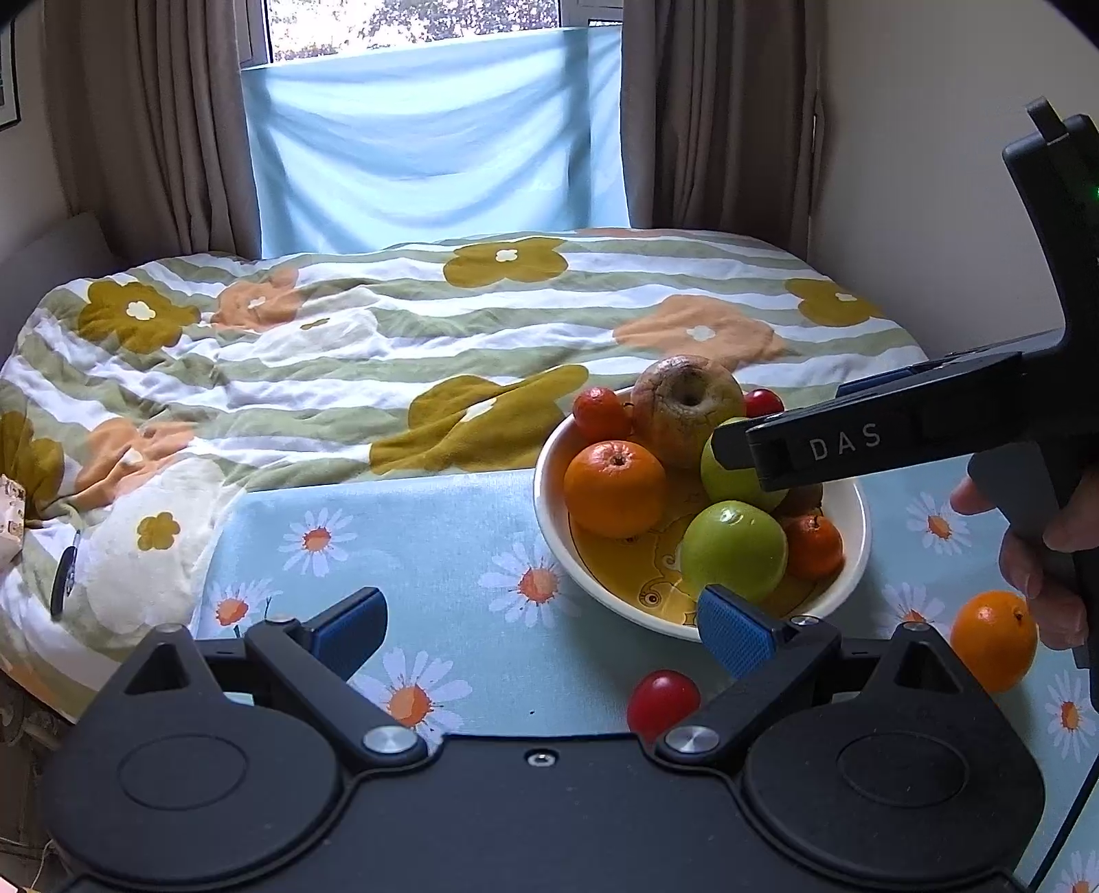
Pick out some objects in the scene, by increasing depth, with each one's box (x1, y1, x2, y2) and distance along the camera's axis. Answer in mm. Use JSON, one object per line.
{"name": "red cherry tomato", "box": [626, 670, 701, 743], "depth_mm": 201}
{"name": "green apple", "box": [680, 500, 788, 602], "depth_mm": 216}
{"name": "orange fruit", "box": [782, 514, 844, 582], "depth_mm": 242}
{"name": "blue window cloth", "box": [193, 459, 1099, 893], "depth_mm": 253}
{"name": "green apple", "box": [700, 436, 787, 512], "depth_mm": 254}
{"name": "orange fruit", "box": [563, 440, 667, 539], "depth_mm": 263}
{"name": "white bowl", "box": [533, 416, 871, 642], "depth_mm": 270}
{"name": "brown russet apple", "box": [631, 354, 745, 471], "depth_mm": 290}
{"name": "red cherry tomato", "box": [573, 387, 632, 442], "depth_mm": 295}
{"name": "red cherry tomato", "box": [745, 389, 784, 418], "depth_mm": 303}
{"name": "floral striped bedding", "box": [0, 229, 924, 718], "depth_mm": 731}
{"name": "brown curtain", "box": [622, 0, 822, 257], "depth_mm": 1038}
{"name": "blue window cloth", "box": [242, 27, 628, 257], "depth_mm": 1194}

